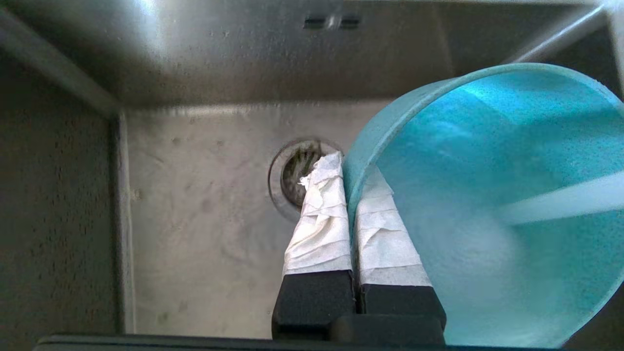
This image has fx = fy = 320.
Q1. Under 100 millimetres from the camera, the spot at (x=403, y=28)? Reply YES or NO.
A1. NO.

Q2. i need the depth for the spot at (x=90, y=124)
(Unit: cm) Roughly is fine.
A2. Approx. 33 centimetres.

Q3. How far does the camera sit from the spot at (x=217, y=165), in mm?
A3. Approx. 396 millimetres.

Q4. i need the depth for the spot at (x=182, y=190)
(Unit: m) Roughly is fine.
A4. Approx. 0.38 metres.

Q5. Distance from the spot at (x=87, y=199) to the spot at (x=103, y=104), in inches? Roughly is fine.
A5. Approx. 4 inches.

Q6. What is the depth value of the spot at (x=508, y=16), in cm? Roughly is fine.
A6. Approx. 29 centimetres.

